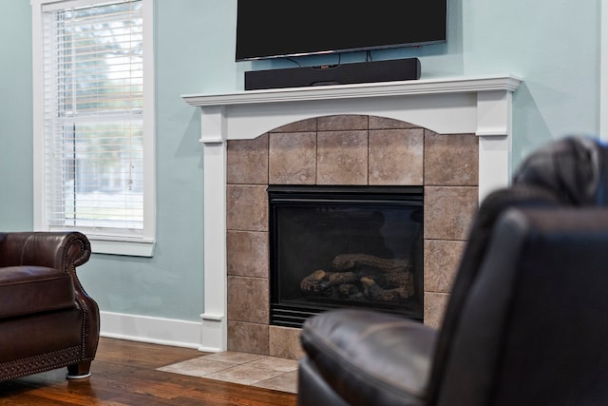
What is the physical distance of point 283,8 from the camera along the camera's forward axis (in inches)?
162

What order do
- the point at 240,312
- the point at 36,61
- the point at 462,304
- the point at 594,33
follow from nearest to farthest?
the point at 462,304 < the point at 594,33 < the point at 240,312 < the point at 36,61

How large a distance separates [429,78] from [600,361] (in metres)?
2.57

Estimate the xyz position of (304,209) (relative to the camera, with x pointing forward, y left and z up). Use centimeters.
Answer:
(411, 0, -4)

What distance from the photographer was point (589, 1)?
11.0 ft

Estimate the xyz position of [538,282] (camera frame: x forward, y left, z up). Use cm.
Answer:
(110, -34, -12)

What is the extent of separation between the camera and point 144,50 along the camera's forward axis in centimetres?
461

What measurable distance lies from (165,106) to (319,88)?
1151 millimetres

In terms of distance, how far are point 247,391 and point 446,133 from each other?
1526 mm

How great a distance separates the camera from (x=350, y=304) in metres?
4.01

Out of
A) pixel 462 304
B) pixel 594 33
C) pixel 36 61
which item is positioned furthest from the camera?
pixel 36 61

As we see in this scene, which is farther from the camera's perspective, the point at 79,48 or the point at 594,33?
the point at 79,48

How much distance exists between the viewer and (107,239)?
4.79 metres

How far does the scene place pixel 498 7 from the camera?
3.57 meters

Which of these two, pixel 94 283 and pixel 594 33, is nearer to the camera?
pixel 594 33

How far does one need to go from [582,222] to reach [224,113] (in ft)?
10.9

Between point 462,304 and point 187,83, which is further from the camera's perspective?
point 187,83

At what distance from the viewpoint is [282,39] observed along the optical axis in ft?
13.4

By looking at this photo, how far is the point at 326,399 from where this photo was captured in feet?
5.05

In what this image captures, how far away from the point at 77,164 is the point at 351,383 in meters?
4.01

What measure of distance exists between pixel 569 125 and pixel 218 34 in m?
2.04

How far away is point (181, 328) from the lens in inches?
177

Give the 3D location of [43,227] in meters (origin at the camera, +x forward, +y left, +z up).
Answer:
(5.12, 1.76, -0.17)
